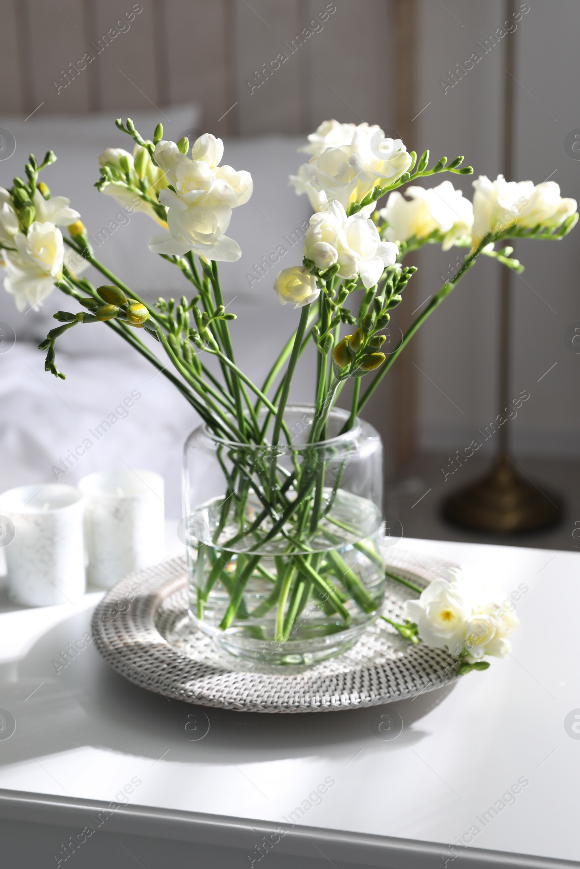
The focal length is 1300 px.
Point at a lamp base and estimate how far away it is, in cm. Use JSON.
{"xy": [502, 504], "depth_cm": 265.6}
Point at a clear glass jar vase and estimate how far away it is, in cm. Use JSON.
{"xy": [284, 539], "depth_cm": 109.0}
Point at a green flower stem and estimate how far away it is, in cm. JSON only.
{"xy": [423, 318], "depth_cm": 110.5}
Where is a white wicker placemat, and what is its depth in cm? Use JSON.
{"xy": [241, 685], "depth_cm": 107.6}
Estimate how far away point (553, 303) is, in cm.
290.3
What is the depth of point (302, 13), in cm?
260.0
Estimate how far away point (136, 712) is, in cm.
109.7
